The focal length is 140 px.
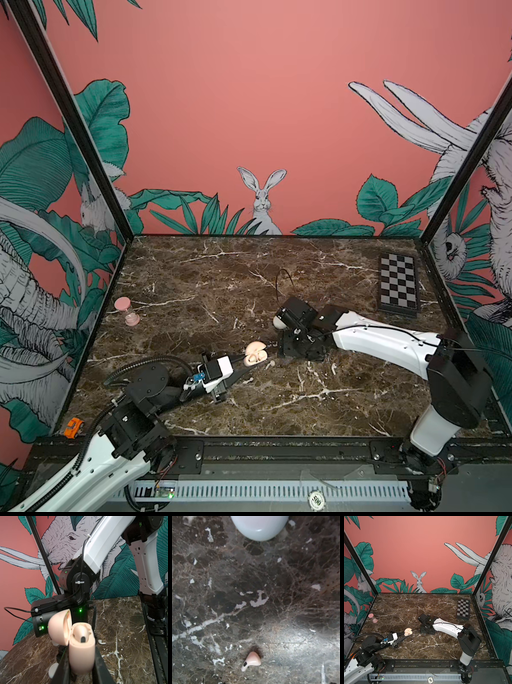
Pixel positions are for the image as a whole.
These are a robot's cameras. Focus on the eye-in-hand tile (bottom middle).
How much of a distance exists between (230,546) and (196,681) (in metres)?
0.178

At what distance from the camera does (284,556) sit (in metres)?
0.124

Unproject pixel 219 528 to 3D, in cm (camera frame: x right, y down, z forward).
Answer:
(-3.3, -6.2, 14.1)

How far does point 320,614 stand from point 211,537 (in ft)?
0.415

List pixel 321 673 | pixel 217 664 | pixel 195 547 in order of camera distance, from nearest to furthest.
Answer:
pixel 321 673
pixel 195 547
pixel 217 664

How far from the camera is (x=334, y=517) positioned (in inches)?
4.09

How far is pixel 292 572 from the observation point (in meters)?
0.123

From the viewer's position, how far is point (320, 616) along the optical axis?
4.74 inches

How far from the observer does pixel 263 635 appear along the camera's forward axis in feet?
0.480

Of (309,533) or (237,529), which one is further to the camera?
(237,529)

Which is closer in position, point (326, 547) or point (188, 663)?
point (326, 547)

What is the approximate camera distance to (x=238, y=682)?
172mm

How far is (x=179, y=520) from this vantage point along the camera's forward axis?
0.155 meters

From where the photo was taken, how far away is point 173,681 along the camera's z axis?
216 mm

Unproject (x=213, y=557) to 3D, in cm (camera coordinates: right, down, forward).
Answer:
(-4.1, -3.9, 15.0)

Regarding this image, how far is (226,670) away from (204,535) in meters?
0.147

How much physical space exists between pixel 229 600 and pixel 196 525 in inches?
2.93

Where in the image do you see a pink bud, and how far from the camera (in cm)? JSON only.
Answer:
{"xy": [252, 661], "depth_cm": 14.4}
